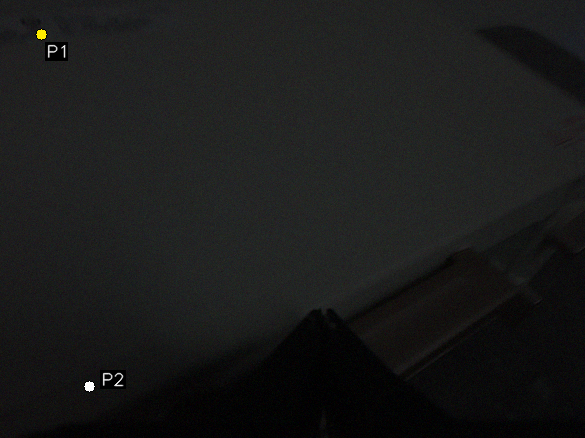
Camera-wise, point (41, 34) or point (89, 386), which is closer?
Point (89, 386) sits closer.

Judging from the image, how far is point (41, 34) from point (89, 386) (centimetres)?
Just about 20.8 centimetres.

